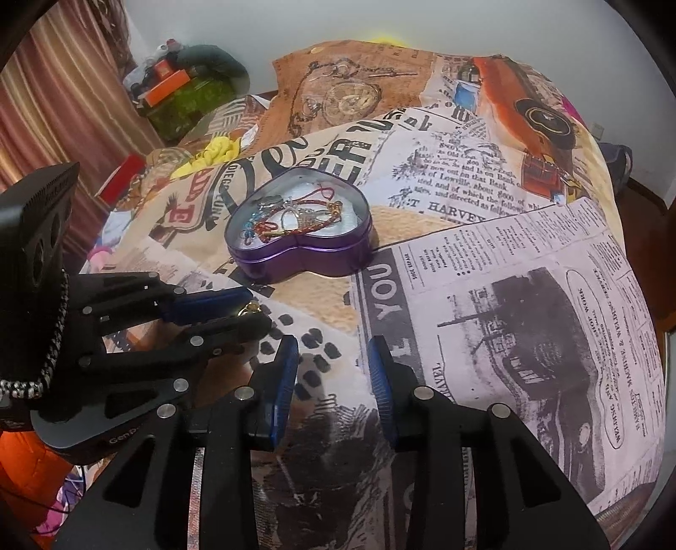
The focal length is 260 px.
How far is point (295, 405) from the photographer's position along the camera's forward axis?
0.392 feet

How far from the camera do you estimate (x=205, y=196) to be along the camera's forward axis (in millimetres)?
280

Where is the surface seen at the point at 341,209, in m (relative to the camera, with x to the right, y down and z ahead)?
(0.008, -0.049, 0.177)

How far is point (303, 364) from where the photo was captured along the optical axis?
0.14 meters

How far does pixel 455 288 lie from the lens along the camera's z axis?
0.15 meters

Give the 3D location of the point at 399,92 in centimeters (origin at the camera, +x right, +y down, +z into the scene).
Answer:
(12.8, -34.3, 37.6)

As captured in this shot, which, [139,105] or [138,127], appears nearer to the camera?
[139,105]

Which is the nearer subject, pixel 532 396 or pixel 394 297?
pixel 532 396

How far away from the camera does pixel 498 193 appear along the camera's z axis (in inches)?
7.27

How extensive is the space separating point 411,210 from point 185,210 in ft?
0.86

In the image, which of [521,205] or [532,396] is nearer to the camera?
[532,396]

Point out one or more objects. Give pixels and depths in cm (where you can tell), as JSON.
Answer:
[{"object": "curtain", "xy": [75, 105]}, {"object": "newspaper-print cloth", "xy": [506, 262], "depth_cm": 14.9}, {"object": "yellow cloth", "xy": [216, 152], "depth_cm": 52.9}]

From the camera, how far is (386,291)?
0.16 metres

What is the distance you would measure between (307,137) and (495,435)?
37.1cm

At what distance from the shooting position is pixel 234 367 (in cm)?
14.0

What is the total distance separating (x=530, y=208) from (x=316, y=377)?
216 millimetres

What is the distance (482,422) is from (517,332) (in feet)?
0.29

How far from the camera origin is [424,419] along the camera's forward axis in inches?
2.58
